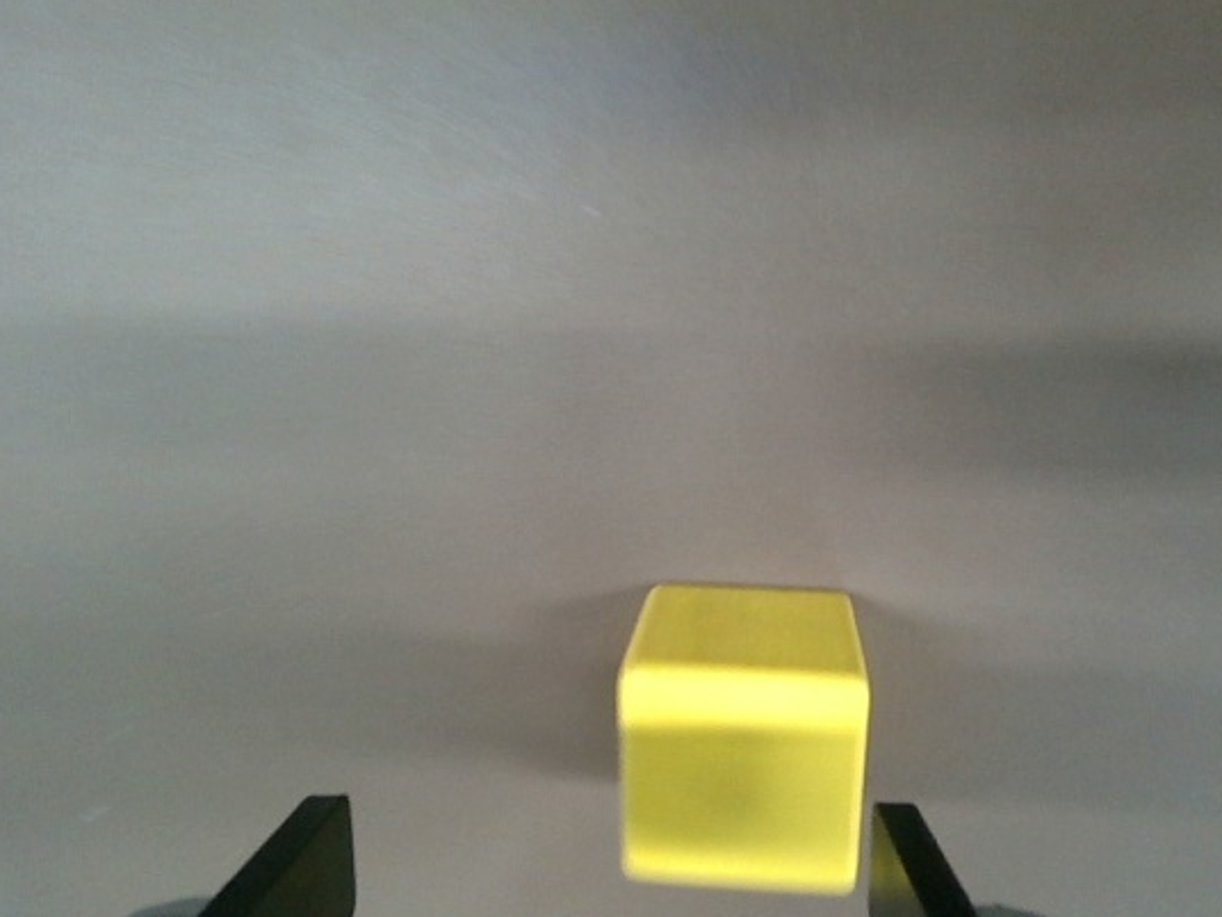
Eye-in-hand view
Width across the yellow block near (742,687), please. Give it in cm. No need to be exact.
5
